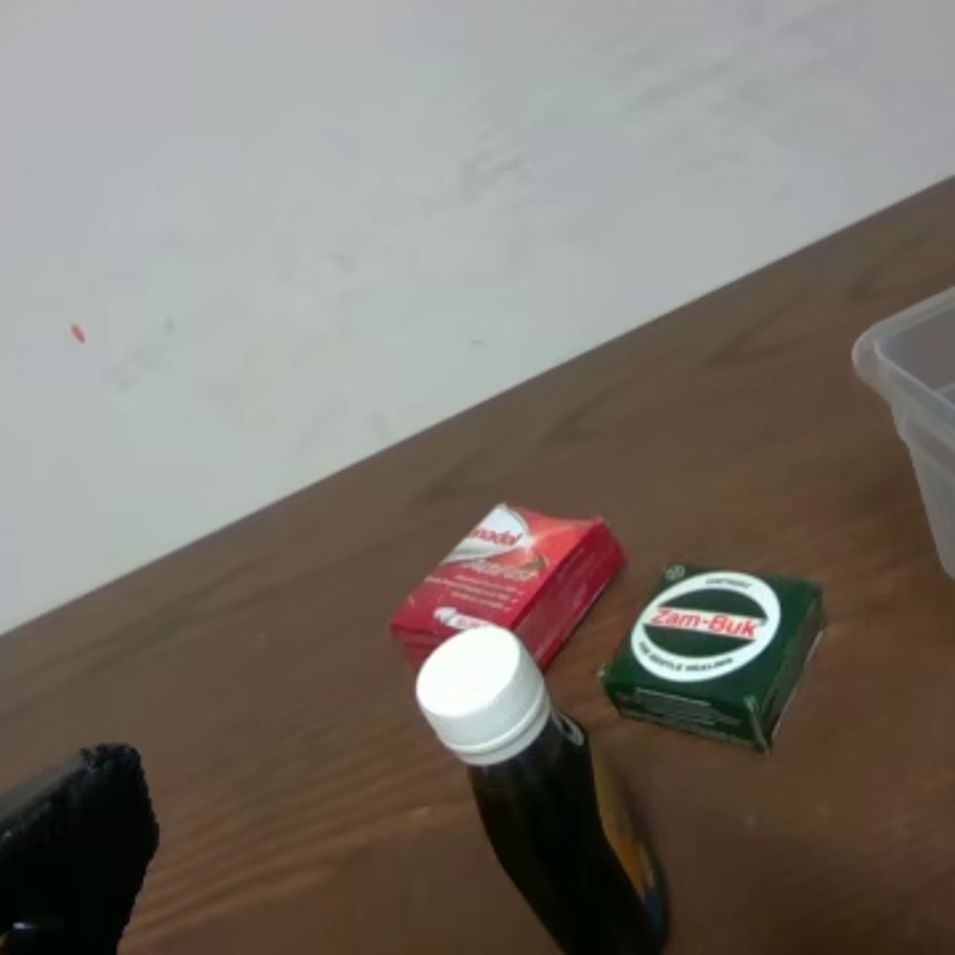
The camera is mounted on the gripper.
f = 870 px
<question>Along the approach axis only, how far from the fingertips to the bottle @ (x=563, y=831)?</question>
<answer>About 3.4 inches</answer>
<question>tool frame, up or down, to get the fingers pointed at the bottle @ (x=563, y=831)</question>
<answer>Down</answer>
